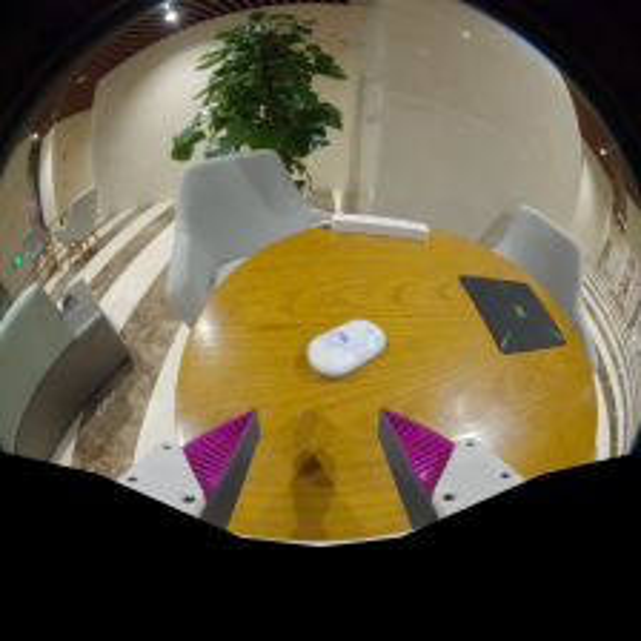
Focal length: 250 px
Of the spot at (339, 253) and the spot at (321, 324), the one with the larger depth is the spot at (339, 253).
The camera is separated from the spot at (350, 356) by 28.5 centimeters.
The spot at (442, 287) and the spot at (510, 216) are 90.7 centimeters apart.
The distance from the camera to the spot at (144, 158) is 248.5 centimeters.
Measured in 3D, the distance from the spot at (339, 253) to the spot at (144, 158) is 419.3 centimeters.
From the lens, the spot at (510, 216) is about 84.4 centimeters away.
